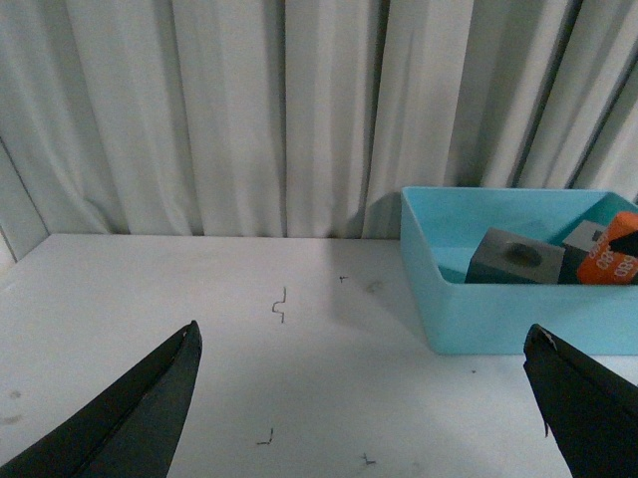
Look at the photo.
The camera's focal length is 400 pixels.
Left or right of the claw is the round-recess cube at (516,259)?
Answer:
The round-recess cube at (516,259)? right.
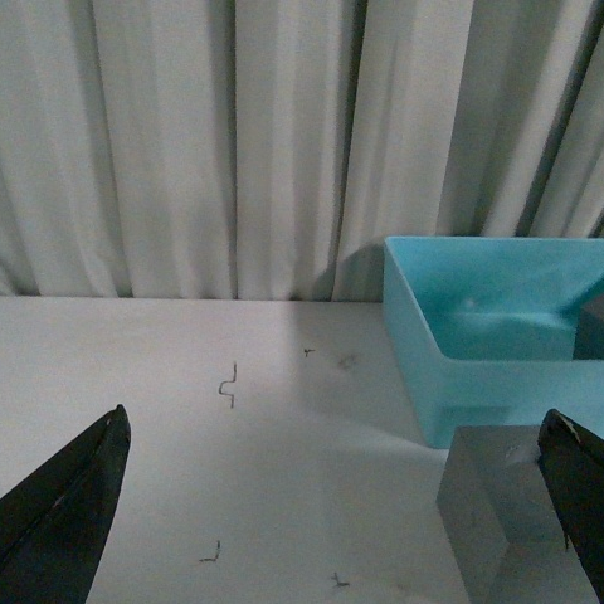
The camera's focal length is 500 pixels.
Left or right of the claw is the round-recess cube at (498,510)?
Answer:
The round-recess cube at (498,510)? right.
